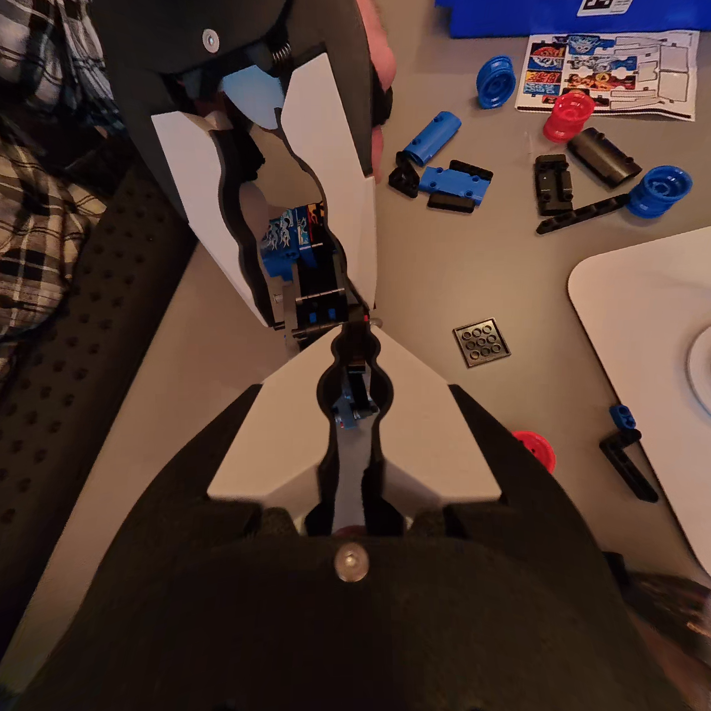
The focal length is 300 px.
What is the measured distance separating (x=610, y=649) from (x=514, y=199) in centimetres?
29.5

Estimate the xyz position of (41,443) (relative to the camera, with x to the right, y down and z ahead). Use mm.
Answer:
(-238, 67, 226)

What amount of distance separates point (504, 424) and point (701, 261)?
18.9 cm

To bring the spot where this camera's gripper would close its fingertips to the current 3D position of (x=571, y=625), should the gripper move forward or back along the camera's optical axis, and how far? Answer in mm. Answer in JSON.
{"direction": "back", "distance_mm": 110}

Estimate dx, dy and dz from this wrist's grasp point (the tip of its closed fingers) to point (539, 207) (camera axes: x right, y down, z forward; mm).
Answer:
(152, -108, 95)

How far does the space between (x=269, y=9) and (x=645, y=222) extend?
11.49 inches

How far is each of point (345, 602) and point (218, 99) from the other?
0.622 ft

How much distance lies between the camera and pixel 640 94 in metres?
0.267

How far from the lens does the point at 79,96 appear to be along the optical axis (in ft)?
0.913

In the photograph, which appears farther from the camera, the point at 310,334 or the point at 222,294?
the point at 222,294

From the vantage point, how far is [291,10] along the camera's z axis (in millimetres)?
99

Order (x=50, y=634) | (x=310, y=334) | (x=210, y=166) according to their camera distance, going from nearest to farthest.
(x=210, y=166)
(x=310, y=334)
(x=50, y=634)

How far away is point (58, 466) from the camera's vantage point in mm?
222

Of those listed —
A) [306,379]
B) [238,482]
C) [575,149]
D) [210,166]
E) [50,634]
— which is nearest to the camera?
[238,482]

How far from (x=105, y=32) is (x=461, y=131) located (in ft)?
0.908

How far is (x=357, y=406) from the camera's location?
0.185 m

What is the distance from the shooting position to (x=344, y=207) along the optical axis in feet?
0.425

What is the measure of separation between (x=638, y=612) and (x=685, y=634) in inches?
0.59

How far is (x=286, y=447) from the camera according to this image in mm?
74

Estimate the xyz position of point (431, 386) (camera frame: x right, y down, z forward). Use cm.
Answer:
(2.4, 1.0, 9.4)

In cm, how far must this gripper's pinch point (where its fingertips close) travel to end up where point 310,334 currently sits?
3.1

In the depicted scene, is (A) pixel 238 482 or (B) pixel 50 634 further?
(B) pixel 50 634

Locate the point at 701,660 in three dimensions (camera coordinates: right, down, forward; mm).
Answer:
(117, 103, 101)

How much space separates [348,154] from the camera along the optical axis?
11.9 cm

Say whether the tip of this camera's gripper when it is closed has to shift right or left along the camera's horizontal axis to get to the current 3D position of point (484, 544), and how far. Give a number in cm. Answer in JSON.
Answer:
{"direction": "right", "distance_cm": 2.3}

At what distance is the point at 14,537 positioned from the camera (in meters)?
0.210

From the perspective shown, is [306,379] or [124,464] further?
[124,464]
